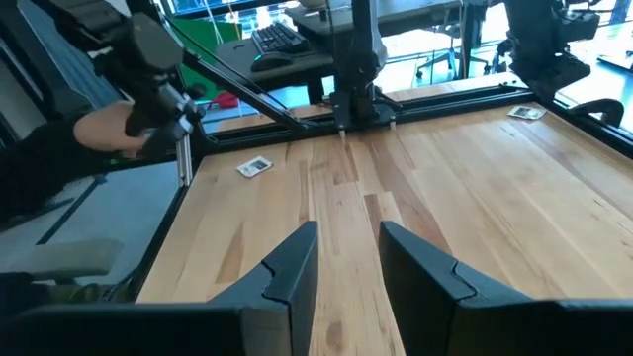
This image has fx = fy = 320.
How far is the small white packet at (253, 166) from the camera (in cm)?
60.8
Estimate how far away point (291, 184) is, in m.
0.560
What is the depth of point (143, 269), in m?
0.443
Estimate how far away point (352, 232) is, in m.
0.444
